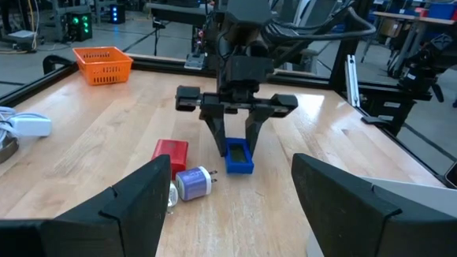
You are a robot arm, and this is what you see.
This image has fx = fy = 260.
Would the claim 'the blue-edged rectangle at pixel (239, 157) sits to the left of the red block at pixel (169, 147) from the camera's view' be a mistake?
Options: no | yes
yes
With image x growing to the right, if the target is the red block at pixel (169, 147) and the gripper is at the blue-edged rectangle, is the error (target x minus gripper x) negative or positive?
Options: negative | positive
negative
